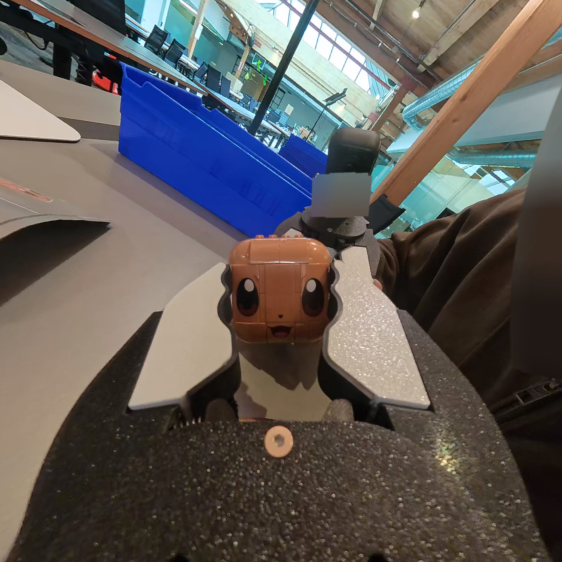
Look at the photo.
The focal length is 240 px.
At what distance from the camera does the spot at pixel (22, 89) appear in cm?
31 cm
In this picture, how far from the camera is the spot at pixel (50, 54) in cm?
279 cm
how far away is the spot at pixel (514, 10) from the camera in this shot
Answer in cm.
277 cm
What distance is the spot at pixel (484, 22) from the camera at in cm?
313 cm
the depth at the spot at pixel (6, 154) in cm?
21 cm
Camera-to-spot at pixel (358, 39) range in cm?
445 cm
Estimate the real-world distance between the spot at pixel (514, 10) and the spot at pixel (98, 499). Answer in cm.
504 cm
